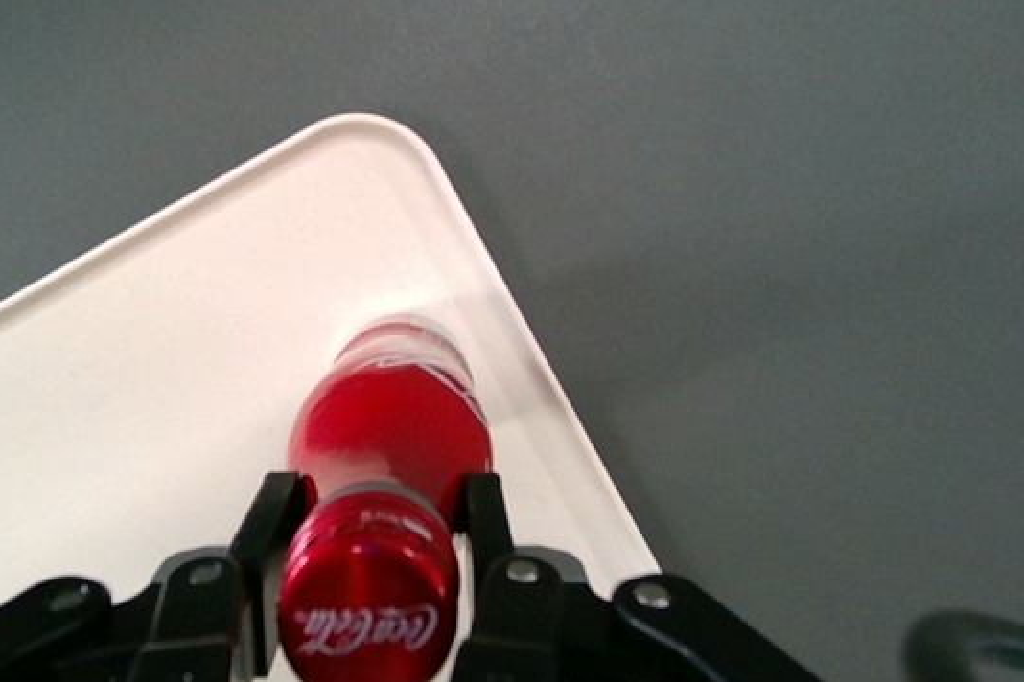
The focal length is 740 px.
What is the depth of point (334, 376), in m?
0.18
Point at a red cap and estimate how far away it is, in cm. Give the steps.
Pixel: (369, 583)
Endpoints: (280, 597), (457, 597)
Size in the image = 457 - 280 = 177 px
Actual size ≈ 2.6 cm
Distance from the camera = focal length × actual size / size in the image = 740 × 2.6 / 177 = 10.9 cm
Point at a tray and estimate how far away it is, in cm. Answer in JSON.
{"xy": [93, 430], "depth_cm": 29.6}
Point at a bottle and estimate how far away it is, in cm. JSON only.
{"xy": [392, 431], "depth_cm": 15.3}
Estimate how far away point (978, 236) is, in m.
0.28
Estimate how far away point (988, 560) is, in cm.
28.9
